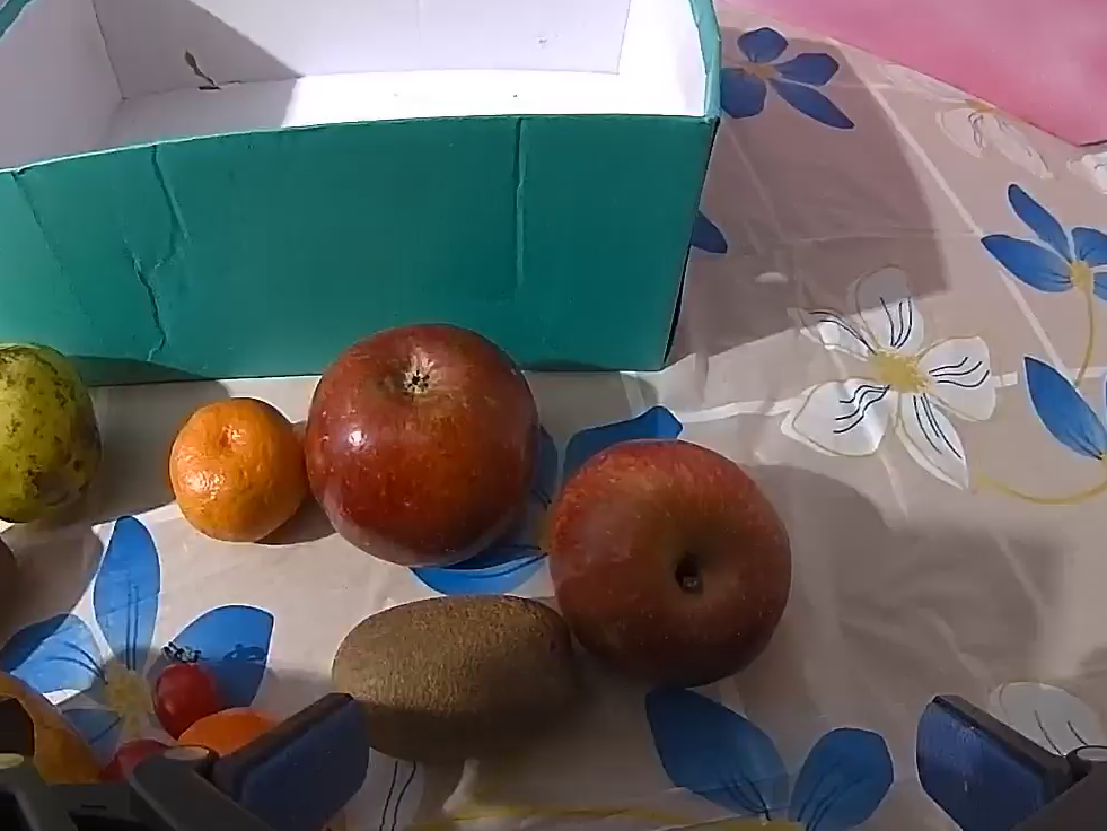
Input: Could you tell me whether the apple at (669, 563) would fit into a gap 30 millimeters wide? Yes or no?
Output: no
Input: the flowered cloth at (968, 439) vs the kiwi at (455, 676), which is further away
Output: It's the flowered cloth.
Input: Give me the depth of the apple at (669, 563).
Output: Somewhere near 210 millimeters.
